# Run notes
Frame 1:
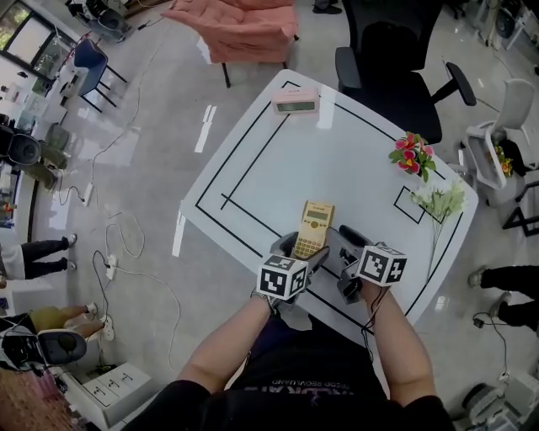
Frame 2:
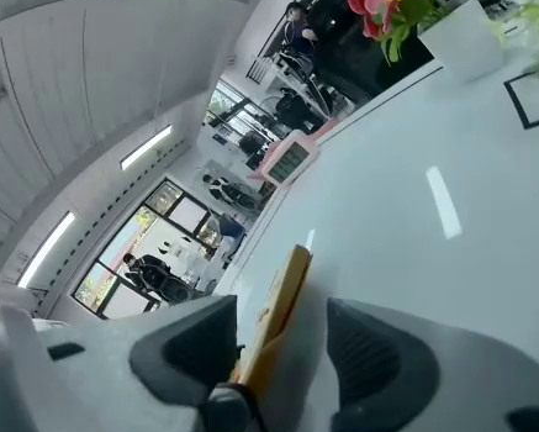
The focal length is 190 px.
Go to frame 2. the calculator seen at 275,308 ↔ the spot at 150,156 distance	15.0 ft.
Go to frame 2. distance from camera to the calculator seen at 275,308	0.4 ft.
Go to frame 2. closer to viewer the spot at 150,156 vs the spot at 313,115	The spot at 313,115.
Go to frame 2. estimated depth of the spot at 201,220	15.0 ft.
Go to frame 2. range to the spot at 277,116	8.6 ft.
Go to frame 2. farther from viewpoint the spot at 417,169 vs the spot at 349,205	The spot at 349,205.
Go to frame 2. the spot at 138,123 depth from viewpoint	8.1 ft.
